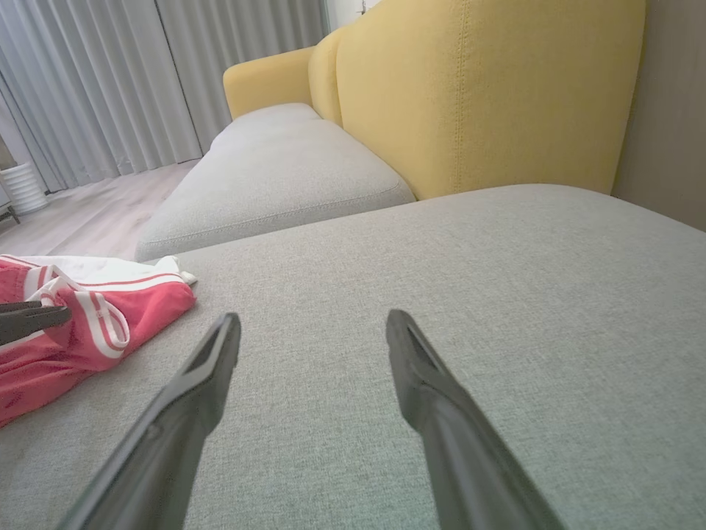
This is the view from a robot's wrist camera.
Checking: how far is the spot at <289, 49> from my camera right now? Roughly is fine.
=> 133 inches
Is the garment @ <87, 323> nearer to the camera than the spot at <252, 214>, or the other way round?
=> The garment @ <87, 323>
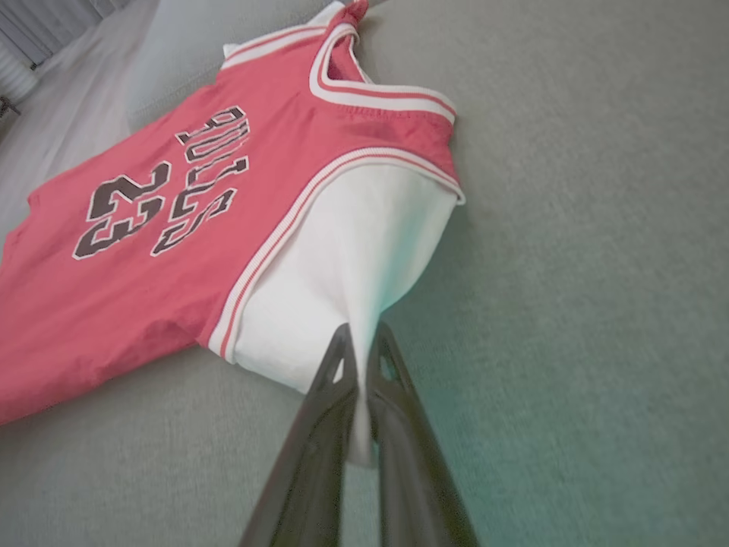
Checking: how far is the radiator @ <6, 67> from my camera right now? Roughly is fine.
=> 99 inches
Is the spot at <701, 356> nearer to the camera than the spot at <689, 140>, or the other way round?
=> The spot at <701, 356>
